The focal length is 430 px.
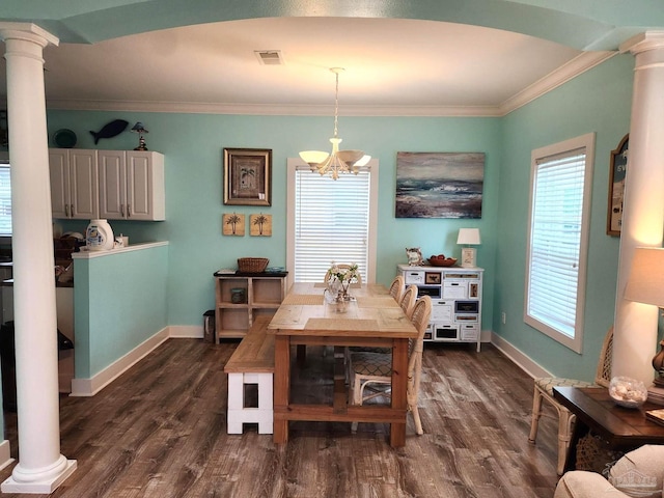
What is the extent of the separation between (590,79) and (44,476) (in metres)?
4.38

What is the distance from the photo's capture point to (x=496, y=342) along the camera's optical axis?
198 inches

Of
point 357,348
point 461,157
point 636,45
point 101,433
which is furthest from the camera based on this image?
point 461,157

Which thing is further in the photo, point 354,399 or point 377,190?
point 377,190

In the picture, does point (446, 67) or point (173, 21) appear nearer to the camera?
point (173, 21)

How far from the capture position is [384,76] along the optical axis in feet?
12.8

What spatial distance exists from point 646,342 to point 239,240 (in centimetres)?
408

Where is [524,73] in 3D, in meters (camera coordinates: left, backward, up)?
(-1.67, -3.76, 1.52)

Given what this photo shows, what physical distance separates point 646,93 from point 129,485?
334 centimetres

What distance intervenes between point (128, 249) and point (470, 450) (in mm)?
3360

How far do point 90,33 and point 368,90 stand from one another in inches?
106

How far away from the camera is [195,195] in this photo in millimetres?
5133

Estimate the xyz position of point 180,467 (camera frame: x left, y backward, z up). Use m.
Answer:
(0.89, -2.53, -1.28)

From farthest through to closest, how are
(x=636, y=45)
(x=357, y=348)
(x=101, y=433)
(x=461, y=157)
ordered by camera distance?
(x=461, y=157), (x=357, y=348), (x=101, y=433), (x=636, y=45)

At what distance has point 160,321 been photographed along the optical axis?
5.01 meters

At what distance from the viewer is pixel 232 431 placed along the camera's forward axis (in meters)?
2.91

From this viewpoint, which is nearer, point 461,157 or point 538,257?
point 538,257

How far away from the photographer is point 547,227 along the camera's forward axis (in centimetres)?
392

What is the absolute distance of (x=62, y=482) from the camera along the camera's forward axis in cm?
237

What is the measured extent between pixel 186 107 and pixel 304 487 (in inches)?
167

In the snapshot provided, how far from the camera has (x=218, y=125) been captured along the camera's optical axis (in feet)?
16.7

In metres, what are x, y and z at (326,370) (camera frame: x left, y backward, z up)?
(0.05, -4.14, -1.16)

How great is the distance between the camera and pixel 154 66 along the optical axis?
3.74 m
